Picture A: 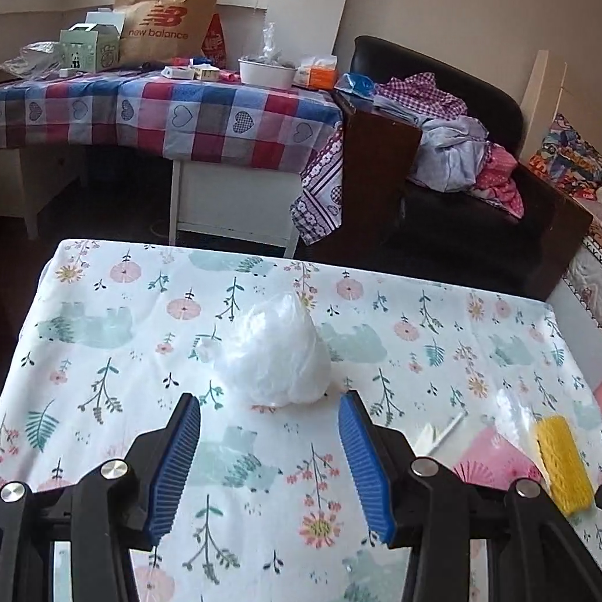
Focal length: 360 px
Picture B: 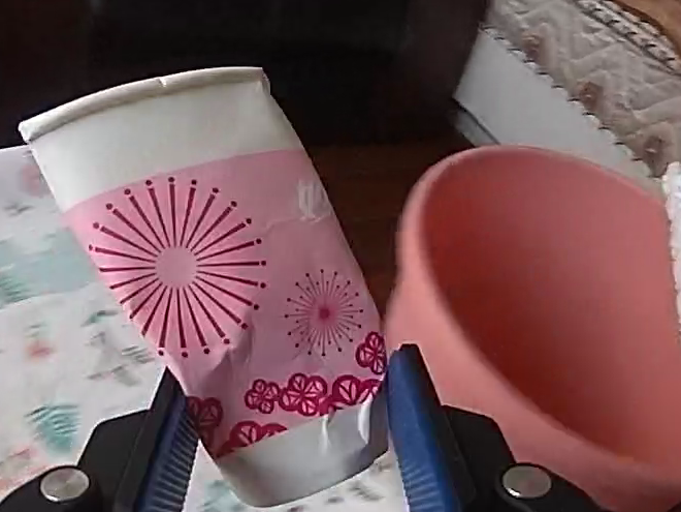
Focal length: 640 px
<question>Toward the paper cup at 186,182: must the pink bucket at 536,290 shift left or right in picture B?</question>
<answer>Left</answer>
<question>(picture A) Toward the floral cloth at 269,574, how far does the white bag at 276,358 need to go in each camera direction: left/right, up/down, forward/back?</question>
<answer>Left: 0.3 centimetres, then down: 9.9 centimetres, then back: 4.6 centimetres</answer>
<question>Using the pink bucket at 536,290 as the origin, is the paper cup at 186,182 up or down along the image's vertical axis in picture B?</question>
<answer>Up</answer>
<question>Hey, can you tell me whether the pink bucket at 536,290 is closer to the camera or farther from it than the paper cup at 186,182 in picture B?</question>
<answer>Farther</answer>
